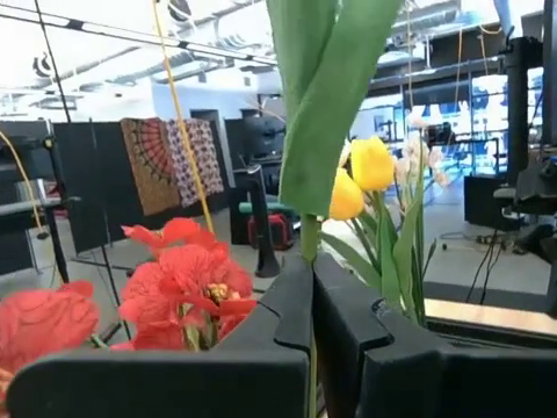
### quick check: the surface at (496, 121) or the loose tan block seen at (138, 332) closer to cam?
Not found.

### Find a green stem and give the pixel.
(312, 80)

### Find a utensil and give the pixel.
No utensil in this image.

